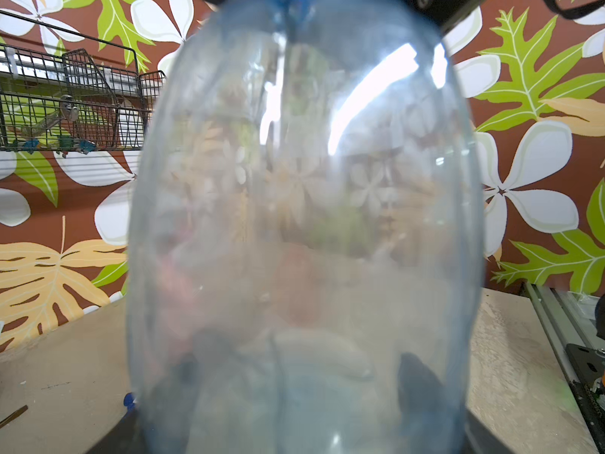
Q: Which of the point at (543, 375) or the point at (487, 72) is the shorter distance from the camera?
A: point at (543, 375)
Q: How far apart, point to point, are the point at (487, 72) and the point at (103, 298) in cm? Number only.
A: 88.0
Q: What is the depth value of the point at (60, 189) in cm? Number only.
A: 43.6
